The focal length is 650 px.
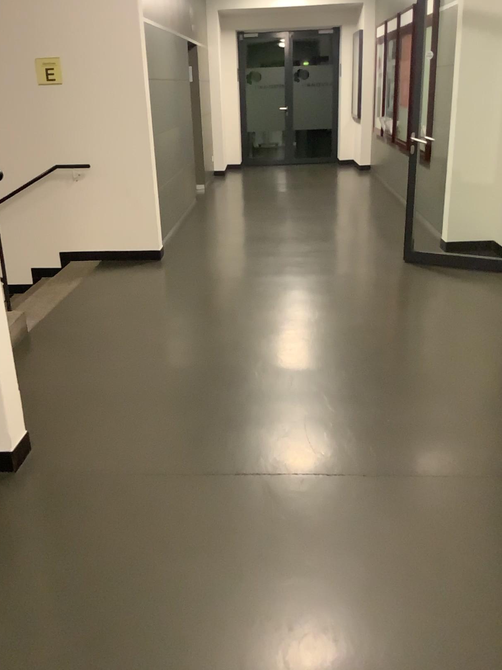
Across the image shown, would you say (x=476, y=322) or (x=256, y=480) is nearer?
(x=256, y=480)

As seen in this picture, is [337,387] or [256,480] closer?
[256,480]

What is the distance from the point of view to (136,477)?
2697 millimetres

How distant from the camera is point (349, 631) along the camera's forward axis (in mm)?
1925

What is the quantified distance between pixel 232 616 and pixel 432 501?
3.00ft

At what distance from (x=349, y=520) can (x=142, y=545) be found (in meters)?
0.75

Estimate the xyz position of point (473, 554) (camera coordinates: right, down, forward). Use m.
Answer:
(0.74, 0.73, 2.21)

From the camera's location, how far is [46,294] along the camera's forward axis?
4938 mm

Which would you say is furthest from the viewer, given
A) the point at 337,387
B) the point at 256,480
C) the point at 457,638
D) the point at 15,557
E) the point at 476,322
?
the point at 476,322

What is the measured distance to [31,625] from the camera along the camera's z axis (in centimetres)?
197

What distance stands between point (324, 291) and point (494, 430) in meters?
2.19

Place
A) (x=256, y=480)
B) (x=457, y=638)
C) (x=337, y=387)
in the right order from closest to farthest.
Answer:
1. (x=457, y=638)
2. (x=256, y=480)
3. (x=337, y=387)

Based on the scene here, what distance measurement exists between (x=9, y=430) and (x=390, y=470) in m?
1.58

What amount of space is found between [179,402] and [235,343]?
817mm

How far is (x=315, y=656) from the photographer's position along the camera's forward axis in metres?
1.85

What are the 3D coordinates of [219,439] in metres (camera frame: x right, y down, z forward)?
(-0.14, 0.47, 2.96)

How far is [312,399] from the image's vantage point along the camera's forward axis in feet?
10.9

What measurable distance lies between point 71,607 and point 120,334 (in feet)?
7.77

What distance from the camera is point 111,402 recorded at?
3329mm

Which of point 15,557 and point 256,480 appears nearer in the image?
point 15,557

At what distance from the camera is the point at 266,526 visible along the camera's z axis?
2.38m

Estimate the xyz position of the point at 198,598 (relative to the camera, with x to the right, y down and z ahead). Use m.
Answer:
(-0.17, 0.82, 2.07)

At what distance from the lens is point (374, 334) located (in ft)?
13.5
